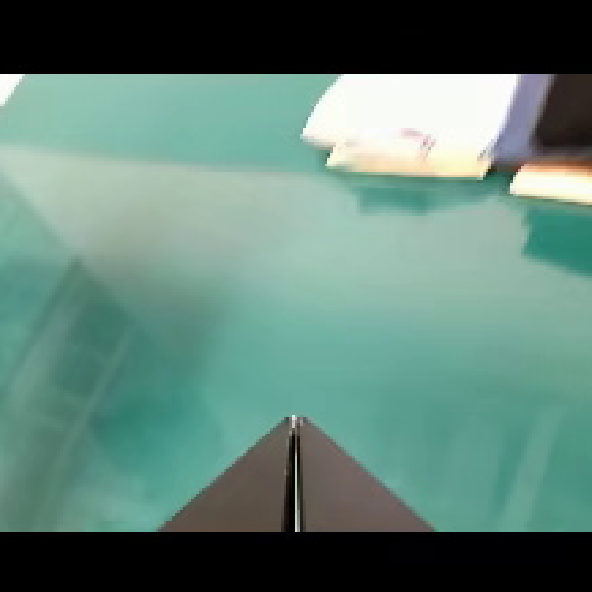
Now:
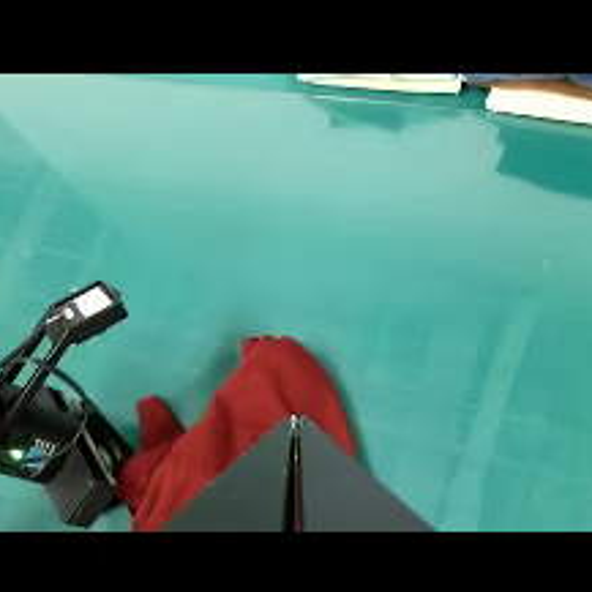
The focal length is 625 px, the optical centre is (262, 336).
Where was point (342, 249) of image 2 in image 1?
[367, 323]
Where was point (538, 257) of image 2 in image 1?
[569, 334]
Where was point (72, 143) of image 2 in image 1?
[107, 220]
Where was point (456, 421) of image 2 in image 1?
[489, 500]
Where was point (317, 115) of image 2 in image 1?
[344, 198]
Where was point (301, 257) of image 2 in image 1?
[326, 330]
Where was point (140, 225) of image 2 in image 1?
[167, 296]
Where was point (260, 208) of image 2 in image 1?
[286, 282]
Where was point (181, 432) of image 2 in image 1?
hidden
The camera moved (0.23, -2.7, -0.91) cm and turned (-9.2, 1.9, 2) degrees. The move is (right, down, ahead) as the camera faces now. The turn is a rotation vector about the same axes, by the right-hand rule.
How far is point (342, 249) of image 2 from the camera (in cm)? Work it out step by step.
In image 1: (367, 323)
Lens distortion: small
Without the rotation = (367, 323) rotated by (9.2, -1.9, -2) degrees = (345, 218)
Parallax in y = 218 − 249 = -31 px
Pixels from centre = 218 − 336 = -118 px
Depth = (focal length × move down − pixels from centre × move ahead) / parallax = (625 × (-2.7) − (-118) × (-0.91)) / (-31) = (-1687.5 − 107.38) / (-31) = -1794.88 / (-31) = 57.9 cm
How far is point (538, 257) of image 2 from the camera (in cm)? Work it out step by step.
In image 1: (569, 334)
Lens distortion: small
Without the rotation = (569, 334) rotated by (9.2, -1.9, -2) degrees = (546, 223)
Parallax in y = 223 − 257 = -34 px
Pixels from centre = 223 − 336 = -113 px
Depth = (focal length × move down − pixels from centre × move ahead) / parallax = (625 × (-2.7) − (-113) × (-0.91)) / (-34) = (-1687.5 − 102.83) / (-34) = -1790.33 / (-34) = 52.7 cm
